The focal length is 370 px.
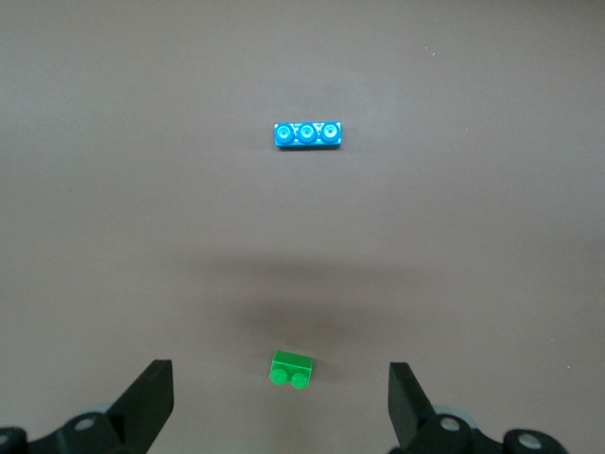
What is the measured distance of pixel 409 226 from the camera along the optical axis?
56.5 cm

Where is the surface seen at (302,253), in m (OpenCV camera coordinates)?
(-0.004, 0.036, 0.578)

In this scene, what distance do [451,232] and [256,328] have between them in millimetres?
345

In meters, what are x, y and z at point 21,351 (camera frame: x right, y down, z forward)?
(-0.490, 0.207, 0.626)

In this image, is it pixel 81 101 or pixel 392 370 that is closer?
pixel 392 370

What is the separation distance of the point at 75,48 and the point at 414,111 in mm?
517

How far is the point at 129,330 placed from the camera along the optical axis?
2.006 feet

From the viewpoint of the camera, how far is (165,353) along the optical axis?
61.4 cm

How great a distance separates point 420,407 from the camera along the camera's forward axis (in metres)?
0.116

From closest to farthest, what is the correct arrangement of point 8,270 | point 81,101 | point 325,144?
point 325,144
point 81,101
point 8,270

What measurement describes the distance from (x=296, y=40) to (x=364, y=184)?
234mm

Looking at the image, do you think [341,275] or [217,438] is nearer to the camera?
[341,275]

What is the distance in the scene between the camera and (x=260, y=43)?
0.534 metres

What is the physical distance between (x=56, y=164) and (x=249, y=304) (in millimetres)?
377

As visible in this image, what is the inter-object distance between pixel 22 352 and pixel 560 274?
898 mm

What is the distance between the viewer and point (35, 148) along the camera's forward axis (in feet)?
1.875

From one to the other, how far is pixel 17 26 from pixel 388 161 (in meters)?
0.590

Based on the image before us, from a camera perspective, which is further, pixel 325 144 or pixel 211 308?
pixel 211 308

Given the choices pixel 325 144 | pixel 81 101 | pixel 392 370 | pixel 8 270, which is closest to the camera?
pixel 392 370

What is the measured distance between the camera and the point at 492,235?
1.842 feet

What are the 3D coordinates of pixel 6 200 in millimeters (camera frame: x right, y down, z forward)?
(-483, -49, 587)

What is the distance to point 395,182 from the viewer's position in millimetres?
556

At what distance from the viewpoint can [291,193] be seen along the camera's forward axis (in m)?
0.565
